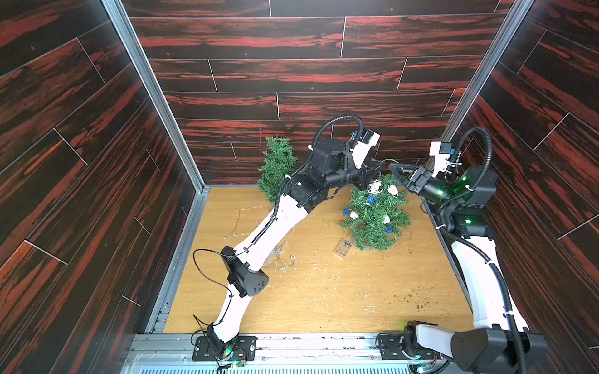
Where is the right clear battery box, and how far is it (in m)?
(343, 246), 0.984 m
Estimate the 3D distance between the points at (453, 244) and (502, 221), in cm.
39.9
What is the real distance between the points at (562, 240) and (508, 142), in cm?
31.9
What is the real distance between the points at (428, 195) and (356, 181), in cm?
18.5
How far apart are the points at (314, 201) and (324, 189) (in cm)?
3.9
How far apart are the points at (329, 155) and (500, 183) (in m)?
0.655
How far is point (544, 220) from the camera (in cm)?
61.8
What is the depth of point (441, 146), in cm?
56.8
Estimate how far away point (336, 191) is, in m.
0.617
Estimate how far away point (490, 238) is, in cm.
47.9
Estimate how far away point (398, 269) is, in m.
0.928
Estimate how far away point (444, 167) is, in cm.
57.4
